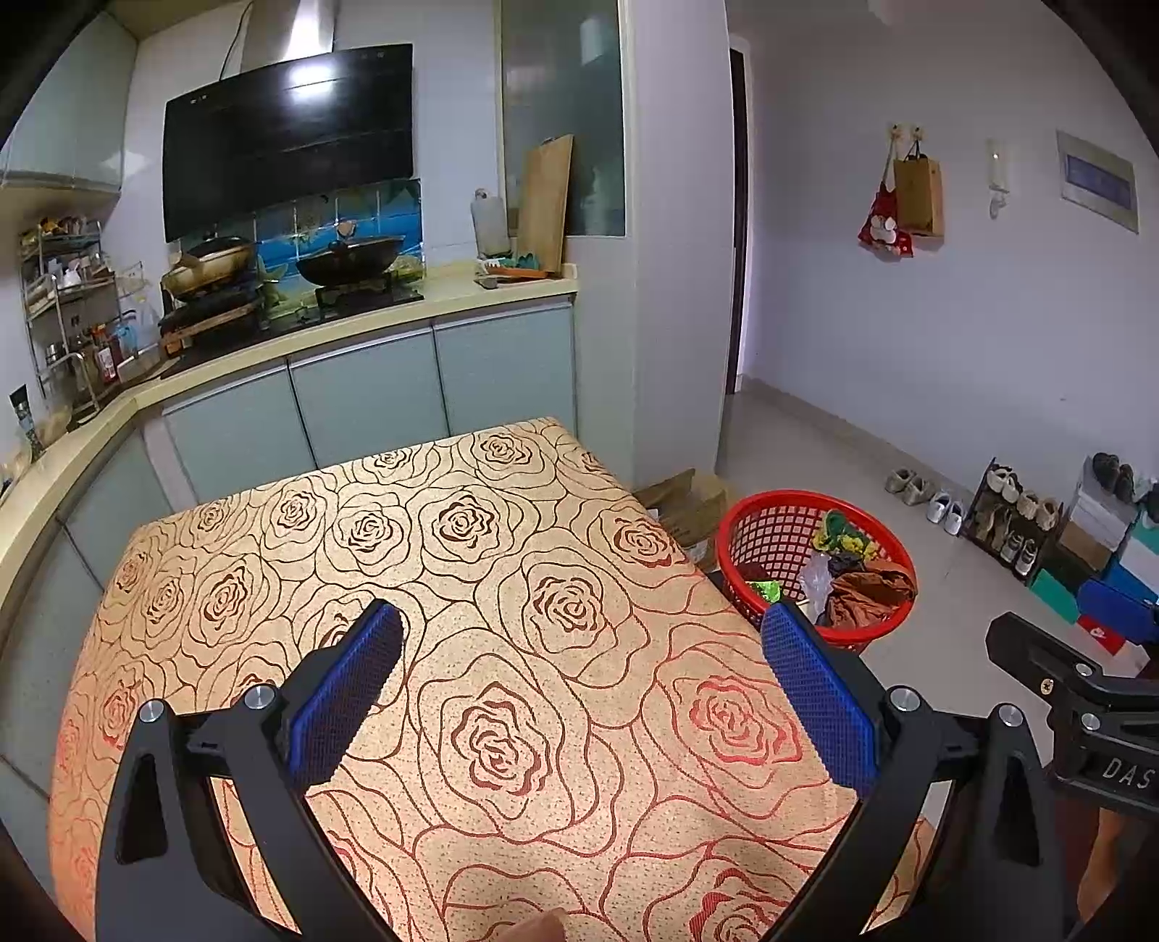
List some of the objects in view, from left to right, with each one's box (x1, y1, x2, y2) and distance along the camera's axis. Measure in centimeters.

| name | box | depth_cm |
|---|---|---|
| black wok | [296, 236, 403, 287] | 93.1 |
| wooden cutting board | [516, 135, 574, 273] | 102.8 |
| red plastic basket | [717, 491, 916, 652] | 46.7 |
| brown cloth | [827, 559, 917, 628] | 33.0 |
| shoe | [903, 475, 934, 507] | 144.3 |
| shoe | [926, 490, 952, 525] | 134.7 |
| shoe | [942, 501, 965, 536] | 129.3 |

